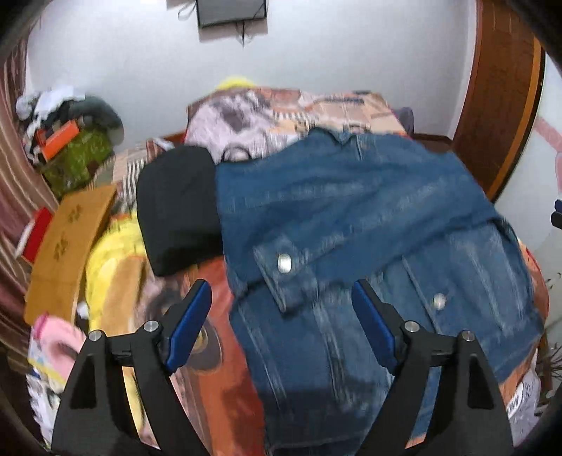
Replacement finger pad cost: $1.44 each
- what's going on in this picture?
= A two-fingered gripper is held over a patterned surface with denim clothing spread across it, in a cluttered room with pale walls.
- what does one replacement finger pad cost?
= One replacement finger pad costs $1.44.
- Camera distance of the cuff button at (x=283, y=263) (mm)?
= 261
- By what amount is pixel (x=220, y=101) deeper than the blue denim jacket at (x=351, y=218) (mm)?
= 250
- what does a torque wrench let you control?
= It lets you control how much torque you apply when tightening a fastener.
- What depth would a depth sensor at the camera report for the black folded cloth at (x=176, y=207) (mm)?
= 321
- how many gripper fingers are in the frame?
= There are two gripper fingers in the frame.
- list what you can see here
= I can see blue denim clothing, a black folded item, a patterned cover, a yellow cloth, a tan board, a curtain and a brown door.
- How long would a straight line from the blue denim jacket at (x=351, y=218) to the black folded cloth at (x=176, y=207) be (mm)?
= 275
